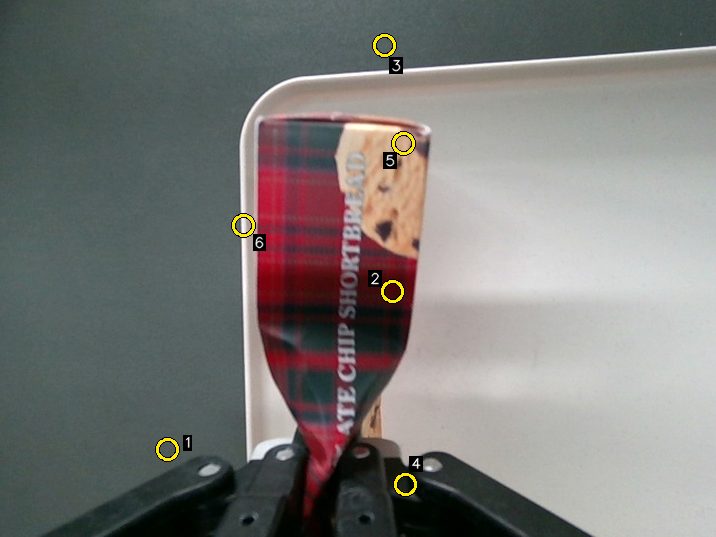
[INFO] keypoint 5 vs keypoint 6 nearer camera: keypoint 5
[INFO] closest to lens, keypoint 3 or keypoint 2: keypoint 2
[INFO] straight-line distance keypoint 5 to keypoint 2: 0.035 m
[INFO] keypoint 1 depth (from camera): 0.251 m
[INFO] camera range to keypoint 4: 0.108 m
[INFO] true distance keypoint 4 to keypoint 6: 0.165 m
